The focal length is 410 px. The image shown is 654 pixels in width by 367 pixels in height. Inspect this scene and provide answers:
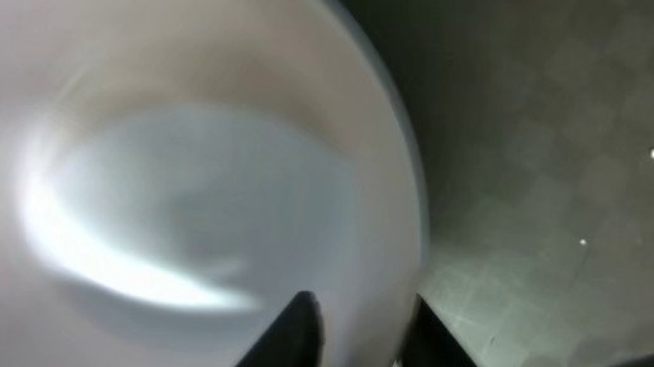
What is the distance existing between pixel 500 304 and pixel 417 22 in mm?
86

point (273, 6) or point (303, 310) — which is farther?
point (273, 6)

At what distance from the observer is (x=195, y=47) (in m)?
0.113

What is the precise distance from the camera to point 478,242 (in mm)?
120

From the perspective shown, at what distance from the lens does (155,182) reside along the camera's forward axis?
12.4cm

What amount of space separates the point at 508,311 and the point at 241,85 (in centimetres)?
10.3

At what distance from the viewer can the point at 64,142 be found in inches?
4.90

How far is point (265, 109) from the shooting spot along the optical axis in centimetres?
11.5

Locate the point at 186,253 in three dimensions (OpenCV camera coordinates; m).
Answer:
(-0.042, 0.021, 0.128)

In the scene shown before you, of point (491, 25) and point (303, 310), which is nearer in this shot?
point (303, 310)

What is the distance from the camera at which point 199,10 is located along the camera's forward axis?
4.34 inches

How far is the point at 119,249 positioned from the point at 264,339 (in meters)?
0.078

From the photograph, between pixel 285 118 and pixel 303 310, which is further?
pixel 285 118

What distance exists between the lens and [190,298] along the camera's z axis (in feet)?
0.430

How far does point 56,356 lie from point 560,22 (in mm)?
178

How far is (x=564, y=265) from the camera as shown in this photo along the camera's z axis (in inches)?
4.67

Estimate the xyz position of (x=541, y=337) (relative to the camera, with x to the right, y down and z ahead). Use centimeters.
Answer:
(6.6, 4.7, 12.3)
